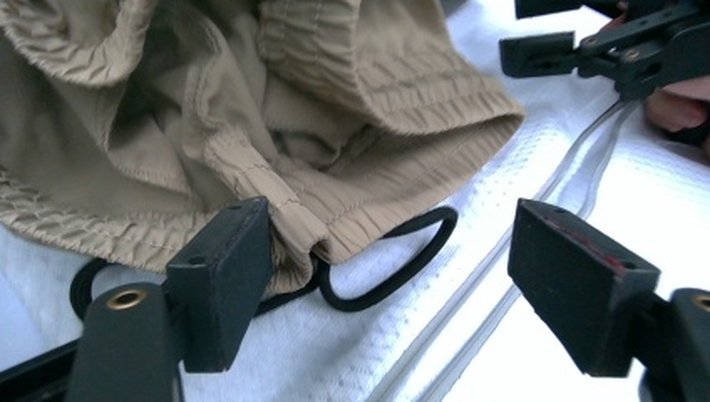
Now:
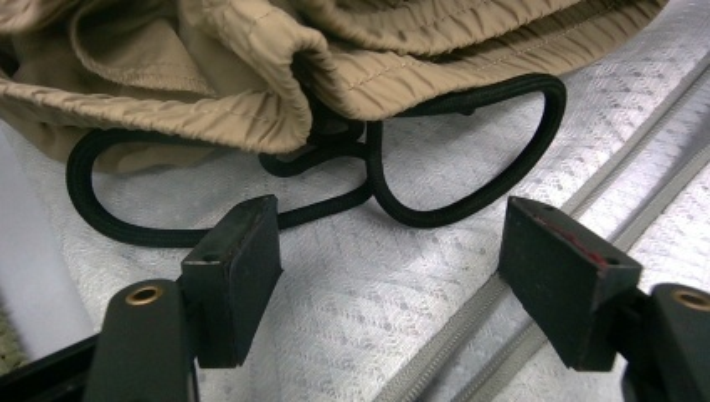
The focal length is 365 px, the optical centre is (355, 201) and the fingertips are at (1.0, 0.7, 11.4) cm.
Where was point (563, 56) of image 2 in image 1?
[457, 171]
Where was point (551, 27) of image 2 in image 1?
[449, 144]
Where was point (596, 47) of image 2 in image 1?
[478, 160]
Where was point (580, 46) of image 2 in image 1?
[468, 160]
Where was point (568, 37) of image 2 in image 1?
[460, 152]
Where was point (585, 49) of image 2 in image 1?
[471, 163]
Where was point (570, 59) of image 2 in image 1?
[461, 174]
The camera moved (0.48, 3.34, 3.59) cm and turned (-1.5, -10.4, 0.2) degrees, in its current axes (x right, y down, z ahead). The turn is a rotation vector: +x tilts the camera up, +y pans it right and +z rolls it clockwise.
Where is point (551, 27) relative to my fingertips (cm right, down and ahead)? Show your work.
Same point in image 1: (449, 144)
Lens distortion: small
With the camera's turn undone = (449, 144) rotated by (1.5, 10.4, -0.2) degrees = (524, 129)
Shift in y = 129 − 27 = 102 px
Pixels from centre = 129 − 201 = -72 px
Depth = (focal length × move down − pixels from centre × move ahead) / shift = (365 × 3.34 − (-72) × 3.59) / 102 = (1219.1 − (-258.48)) / 102 = 1477.58 / 102 = 14.5 cm
Right of the camera = (x − centre x) × depth / focal length = (551 − 355) × 14.5 / 365 = 7.8 cm
Down from the camera = (y − centre y) × depth / focal length = (27 − 201) × 14.5 / 365 = -6.9 cm
Offset = (right, down, depth) − fingertips = (7.8, -6.9, 14.5) − (1.0, 0.7, 11.4) = (6.8, -7.6, 3.1) cm
Between the fingers? no
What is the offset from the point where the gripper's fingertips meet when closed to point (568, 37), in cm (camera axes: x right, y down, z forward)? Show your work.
Same point in image 1: (460, 152)
Lens distortion: small
With the camera's turn undone = (460, 152) rotated by (1.5, 10.4, -0.2) degrees = (537, 138)
Shift in y = 138 − 37 = 101 px
Pixels from centre = 138 − 201 = -63 px
Depth = (focal length × move down − pixels from centre × move ahead) / shift = (365 × 3.34 − (-63) × 3.59) / 101 = (1219.1 − (-226.17)) / 101 = 1445.27 / 101 = 14.3 cm
Right of the camera = (x − centre x) × depth / focal length = (568 − 355) × 14.3 / 365 = 8.3 cm
Down from the camera = (y − centre y) × depth / focal length = (37 − 201) × 14.3 / 365 = -6.4 cm
Offset = (right, down, depth) − fingertips = (8.3, -6.4, 14.3) − (1.0, 0.7, 11.4) = (7.3, -7.1, 2.9) cm
Between the fingers? no
